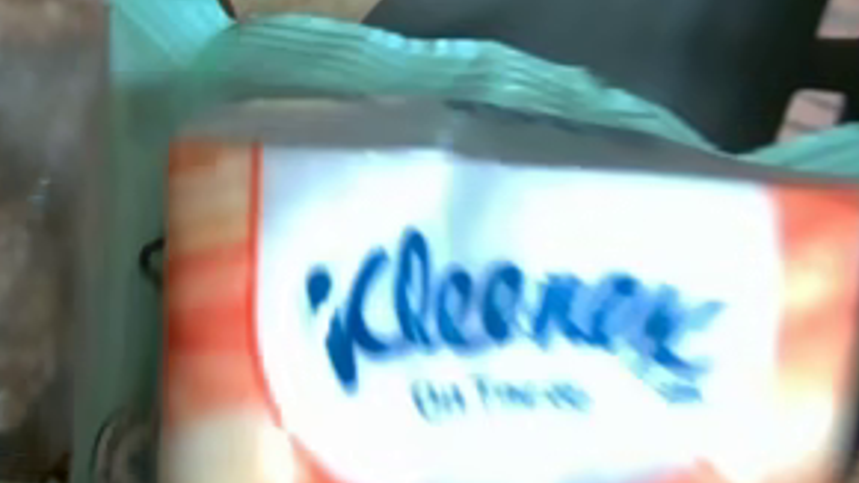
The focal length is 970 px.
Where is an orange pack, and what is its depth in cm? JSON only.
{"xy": [519, 315], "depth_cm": 6.5}
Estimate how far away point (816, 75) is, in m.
0.18
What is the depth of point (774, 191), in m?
0.07
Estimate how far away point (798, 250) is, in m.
0.07
